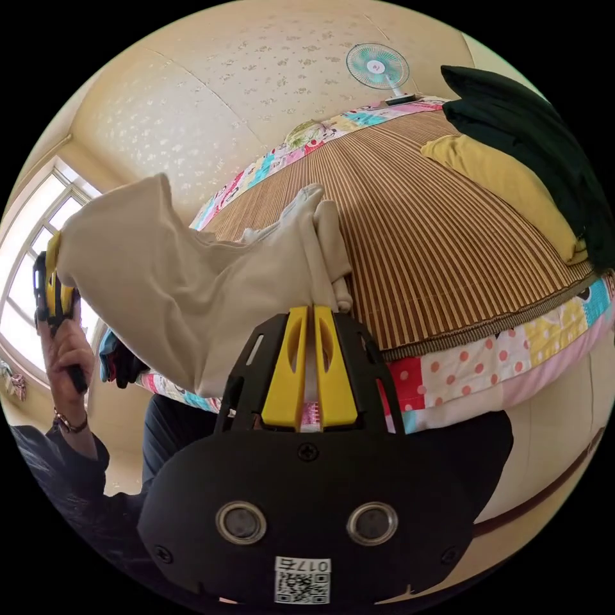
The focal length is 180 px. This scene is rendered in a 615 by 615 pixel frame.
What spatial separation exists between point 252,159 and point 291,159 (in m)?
0.89

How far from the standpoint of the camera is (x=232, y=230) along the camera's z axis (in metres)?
0.60

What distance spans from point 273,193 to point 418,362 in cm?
67.3

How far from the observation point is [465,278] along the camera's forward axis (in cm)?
14.9

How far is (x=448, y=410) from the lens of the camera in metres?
0.13

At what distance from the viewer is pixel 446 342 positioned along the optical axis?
5.47 inches

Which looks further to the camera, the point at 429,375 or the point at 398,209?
the point at 398,209

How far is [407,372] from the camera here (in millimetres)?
153

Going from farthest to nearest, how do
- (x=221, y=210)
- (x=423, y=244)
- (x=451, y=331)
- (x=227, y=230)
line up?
1. (x=221, y=210)
2. (x=227, y=230)
3. (x=423, y=244)
4. (x=451, y=331)

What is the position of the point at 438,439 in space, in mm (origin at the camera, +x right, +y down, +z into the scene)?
(145, 136, 134)

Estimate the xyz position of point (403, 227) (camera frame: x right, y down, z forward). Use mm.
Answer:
(142, -126, 221)

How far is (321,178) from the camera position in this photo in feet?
1.40

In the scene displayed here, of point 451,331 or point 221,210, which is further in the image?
point 221,210

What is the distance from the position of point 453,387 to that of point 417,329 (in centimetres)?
7.0

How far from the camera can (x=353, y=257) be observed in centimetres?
24.4

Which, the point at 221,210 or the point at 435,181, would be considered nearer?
the point at 435,181

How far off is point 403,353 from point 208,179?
6.936 feet

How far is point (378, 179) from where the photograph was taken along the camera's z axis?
0.981 ft

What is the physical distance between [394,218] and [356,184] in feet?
0.51

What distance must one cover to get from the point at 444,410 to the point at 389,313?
0.391ft

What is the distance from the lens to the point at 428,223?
20.0 centimetres

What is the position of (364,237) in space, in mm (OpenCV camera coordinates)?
(90, -115, 248)

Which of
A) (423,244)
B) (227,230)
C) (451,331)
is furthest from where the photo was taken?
(227,230)
